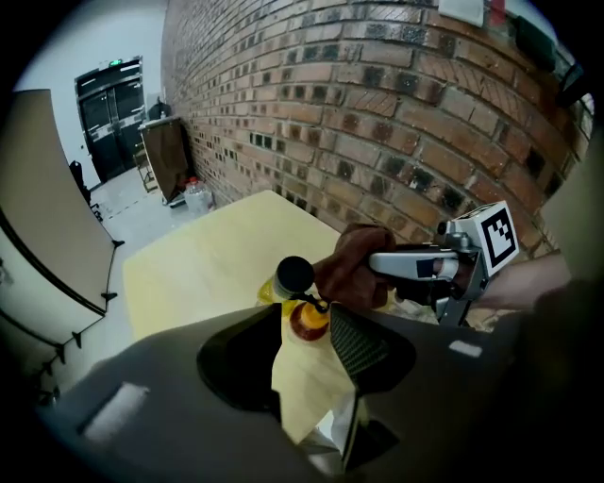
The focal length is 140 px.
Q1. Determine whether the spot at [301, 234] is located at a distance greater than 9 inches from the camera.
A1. Yep.

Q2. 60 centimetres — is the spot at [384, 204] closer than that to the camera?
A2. Yep.

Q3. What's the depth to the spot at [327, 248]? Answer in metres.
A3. 0.418 metres.

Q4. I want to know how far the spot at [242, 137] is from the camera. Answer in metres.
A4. 0.561 metres.

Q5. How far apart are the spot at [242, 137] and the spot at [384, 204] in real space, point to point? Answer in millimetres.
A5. 677 millimetres.

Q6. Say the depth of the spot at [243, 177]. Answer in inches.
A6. 28.5 inches.

